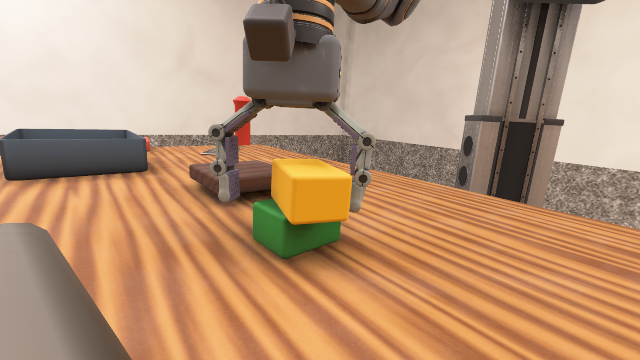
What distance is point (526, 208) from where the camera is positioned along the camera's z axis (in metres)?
0.429

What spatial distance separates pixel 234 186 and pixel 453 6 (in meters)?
2.854

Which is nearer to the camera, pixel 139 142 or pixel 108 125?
pixel 139 142

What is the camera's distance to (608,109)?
5.852ft

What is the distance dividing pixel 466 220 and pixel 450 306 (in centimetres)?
19.9

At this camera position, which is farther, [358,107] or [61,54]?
[358,107]

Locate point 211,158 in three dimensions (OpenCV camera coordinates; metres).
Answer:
(-0.265, -0.053, 0.706)

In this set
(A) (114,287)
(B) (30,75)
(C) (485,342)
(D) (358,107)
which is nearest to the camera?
(C) (485,342)

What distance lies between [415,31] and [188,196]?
9.518 ft

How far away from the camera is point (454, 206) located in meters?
0.418

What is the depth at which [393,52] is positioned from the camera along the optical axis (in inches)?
113.91

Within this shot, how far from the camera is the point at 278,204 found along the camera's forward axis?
0.243 m

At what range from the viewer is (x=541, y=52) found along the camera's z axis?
0.705 metres

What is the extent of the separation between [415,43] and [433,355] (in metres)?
3.018

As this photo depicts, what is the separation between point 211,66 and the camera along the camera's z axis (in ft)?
7.903

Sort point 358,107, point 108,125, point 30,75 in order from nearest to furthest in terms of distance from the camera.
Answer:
1. point 30,75
2. point 108,125
3. point 358,107

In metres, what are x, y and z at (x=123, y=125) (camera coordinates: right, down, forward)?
(-1.428, -0.396, 2.100)

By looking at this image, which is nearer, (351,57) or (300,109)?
(300,109)

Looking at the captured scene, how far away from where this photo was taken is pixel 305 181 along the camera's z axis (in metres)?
0.204

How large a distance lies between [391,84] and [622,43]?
5.375ft

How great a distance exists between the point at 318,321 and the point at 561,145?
246.4 centimetres

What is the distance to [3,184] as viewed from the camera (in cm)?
39.8

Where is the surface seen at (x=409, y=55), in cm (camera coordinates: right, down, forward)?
(85.6, -119.1, 276.4)
